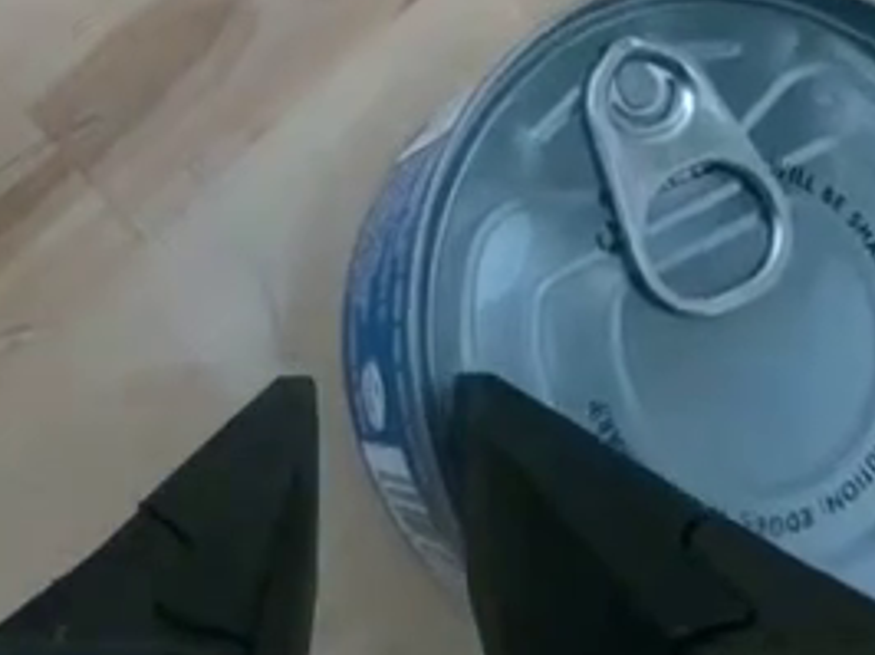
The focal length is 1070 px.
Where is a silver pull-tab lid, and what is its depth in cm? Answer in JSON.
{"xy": [666, 133], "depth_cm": 12.2}
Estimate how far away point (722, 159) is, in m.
0.122
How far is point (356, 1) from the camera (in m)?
0.148
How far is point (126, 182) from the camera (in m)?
0.138
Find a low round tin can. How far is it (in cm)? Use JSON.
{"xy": [718, 232], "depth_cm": 12.2}
